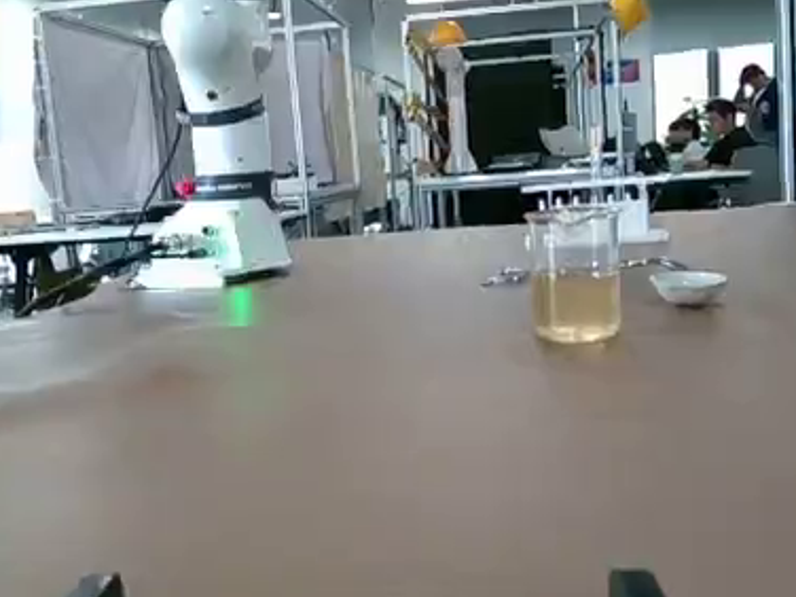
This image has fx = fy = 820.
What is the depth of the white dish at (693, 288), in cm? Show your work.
Actual size ≈ 5.8 cm
Opposite edges: (657, 288), (725, 288)
Apparent size = 725 − 657 = 68 px
Depth = focal length × actual size / apparent size = 820 × 5.8 / 68 = 69.9 cm
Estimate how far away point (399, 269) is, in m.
1.193
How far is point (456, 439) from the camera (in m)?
0.442
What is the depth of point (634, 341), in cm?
63.3
